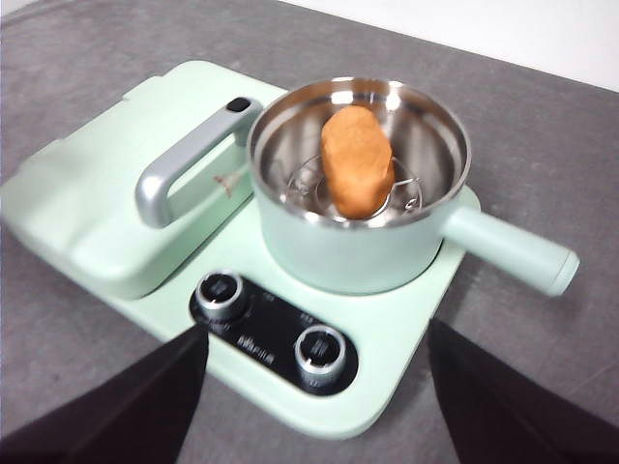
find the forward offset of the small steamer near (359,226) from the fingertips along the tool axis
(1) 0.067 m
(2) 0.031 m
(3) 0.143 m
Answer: 3
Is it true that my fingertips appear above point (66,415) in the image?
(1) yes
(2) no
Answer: 1
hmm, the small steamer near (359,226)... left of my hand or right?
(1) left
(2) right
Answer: 2
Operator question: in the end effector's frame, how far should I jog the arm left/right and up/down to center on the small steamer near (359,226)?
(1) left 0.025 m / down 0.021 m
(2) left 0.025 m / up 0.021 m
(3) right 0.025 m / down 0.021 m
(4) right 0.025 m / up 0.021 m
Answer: 3
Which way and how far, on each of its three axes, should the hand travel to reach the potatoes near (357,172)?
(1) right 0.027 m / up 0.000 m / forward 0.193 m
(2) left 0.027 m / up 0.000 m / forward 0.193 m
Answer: 1
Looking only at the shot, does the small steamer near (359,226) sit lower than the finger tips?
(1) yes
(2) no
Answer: 2
